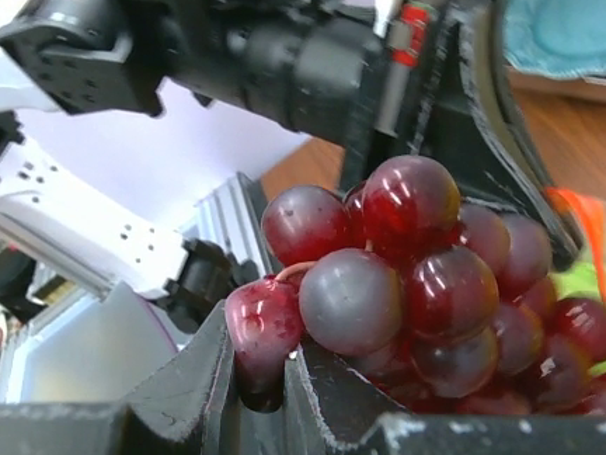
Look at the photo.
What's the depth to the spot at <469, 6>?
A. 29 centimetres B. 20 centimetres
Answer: B. 20 centimetres
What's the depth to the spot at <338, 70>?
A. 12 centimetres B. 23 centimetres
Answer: B. 23 centimetres
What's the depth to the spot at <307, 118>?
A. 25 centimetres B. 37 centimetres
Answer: A. 25 centimetres
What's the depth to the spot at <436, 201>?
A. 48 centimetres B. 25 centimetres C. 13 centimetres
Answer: C. 13 centimetres
